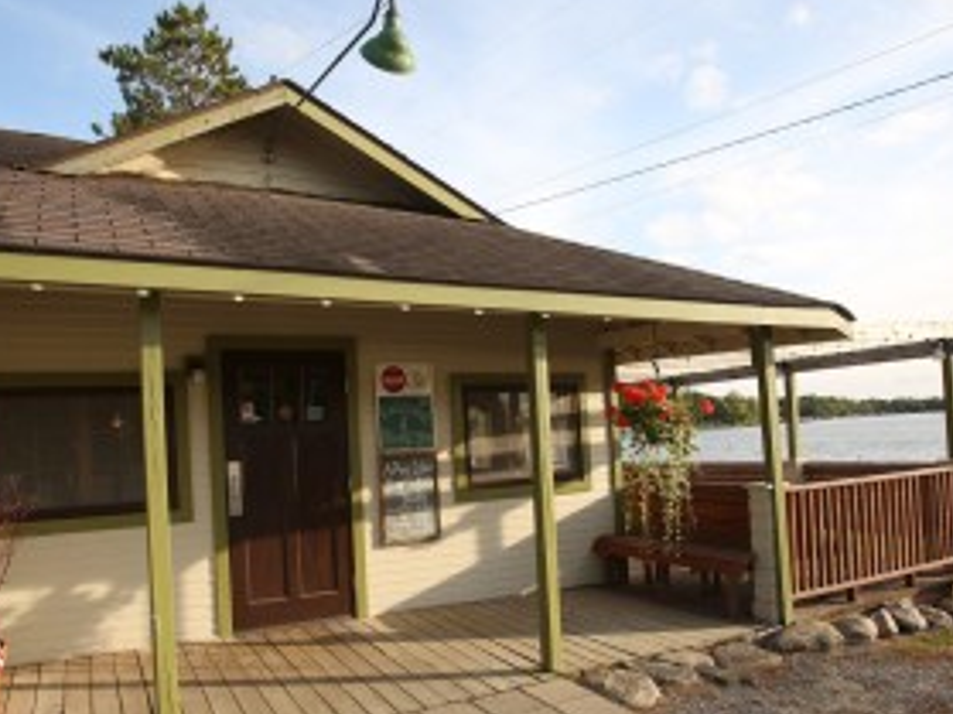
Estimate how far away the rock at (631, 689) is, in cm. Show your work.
Endpoints: (605, 673), (661, 701)
True size ≈ 39.6 cm
Size in the image = sqrt((661 - 605)^2 + (701 - 673)^2) = 63 px
Focal length ≈ 750 px
Distance = focal length * true size / size in the image = 750 * 39.6 / 63 = 471.4 cm
